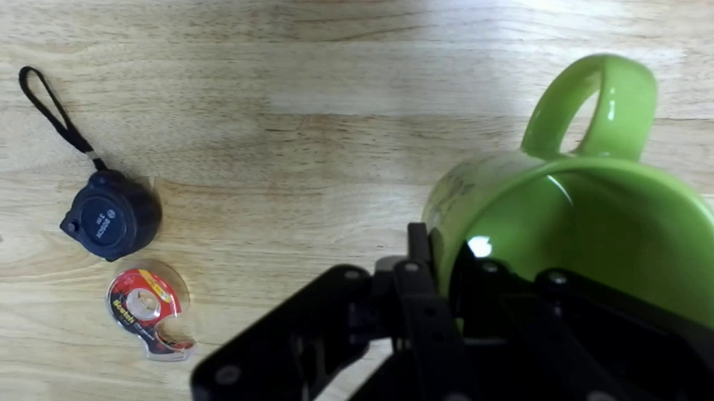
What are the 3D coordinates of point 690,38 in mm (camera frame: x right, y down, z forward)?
(213, -106, 264)

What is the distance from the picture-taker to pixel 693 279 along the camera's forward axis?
0.429 ft

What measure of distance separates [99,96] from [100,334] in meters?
0.213

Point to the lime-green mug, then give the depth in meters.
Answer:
(585,214), 0.184 meters

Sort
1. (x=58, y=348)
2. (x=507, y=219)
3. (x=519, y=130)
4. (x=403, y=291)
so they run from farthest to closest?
(x=58, y=348) > (x=519, y=130) > (x=507, y=219) > (x=403, y=291)

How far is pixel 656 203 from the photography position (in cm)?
13.6

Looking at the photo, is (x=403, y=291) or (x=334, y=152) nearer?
(x=403, y=291)

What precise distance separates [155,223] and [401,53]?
23.2cm

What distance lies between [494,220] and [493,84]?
0.416 feet

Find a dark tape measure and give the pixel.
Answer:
(112, 214)

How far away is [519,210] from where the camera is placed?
199 millimetres

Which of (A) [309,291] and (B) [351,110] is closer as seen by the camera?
(A) [309,291]

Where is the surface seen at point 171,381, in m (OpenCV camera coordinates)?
(-0.173, 0.164, 0.376)

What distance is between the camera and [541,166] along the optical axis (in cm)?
12.4

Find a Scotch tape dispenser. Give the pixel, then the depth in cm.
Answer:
(146, 308), 34.3 cm

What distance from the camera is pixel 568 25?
270mm

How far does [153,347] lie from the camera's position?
0.353 m

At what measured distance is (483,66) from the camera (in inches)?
11.12

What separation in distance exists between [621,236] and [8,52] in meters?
0.430

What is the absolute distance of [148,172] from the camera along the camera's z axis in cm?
33.1
